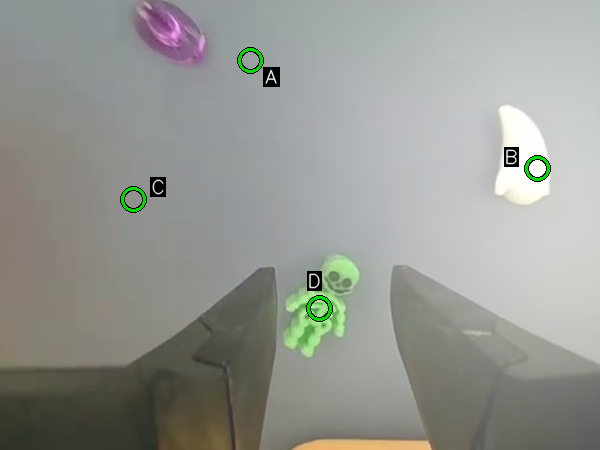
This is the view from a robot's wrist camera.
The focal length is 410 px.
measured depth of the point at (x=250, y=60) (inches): 5.0
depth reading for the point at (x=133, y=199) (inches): 5.2
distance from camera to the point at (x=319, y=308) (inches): 5.1
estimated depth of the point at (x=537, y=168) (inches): 5.1
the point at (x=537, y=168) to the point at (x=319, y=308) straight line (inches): 3.2
